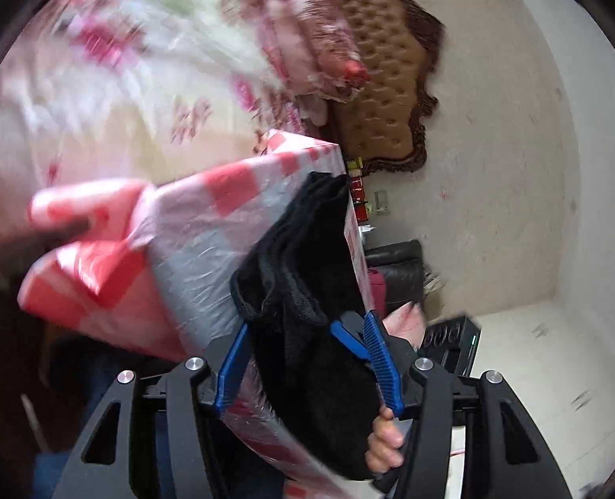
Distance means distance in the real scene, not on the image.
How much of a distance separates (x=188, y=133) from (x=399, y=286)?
1401 mm

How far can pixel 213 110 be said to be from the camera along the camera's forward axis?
441 millimetres

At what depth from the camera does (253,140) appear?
610mm

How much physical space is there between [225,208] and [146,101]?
320 millimetres

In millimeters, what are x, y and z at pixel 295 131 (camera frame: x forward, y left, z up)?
(971, 55, 511)

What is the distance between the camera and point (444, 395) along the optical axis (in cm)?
5.3

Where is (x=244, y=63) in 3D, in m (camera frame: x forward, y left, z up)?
(0.571, 0.195, 0.570)

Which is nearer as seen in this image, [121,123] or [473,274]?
[121,123]

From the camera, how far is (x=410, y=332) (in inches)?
48.38

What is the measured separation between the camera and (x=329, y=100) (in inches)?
54.81

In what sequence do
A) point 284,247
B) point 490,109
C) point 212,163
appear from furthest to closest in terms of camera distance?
1. point 490,109
2. point 212,163
3. point 284,247

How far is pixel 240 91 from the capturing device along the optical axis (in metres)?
0.550

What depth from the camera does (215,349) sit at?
0.084m

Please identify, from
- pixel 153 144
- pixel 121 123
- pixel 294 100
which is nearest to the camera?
pixel 121 123

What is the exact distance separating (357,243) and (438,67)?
160.1cm

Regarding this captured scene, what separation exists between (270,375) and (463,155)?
182.2cm

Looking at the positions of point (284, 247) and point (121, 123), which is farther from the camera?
point (121, 123)

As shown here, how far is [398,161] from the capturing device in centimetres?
146.2

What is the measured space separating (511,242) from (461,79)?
1.304 m

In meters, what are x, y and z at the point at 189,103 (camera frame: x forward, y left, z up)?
(0.366, 0.225, 0.278)

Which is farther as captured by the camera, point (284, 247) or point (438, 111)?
point (438, 111)

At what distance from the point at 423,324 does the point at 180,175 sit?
142.3 cm

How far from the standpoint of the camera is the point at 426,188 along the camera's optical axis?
1534mm
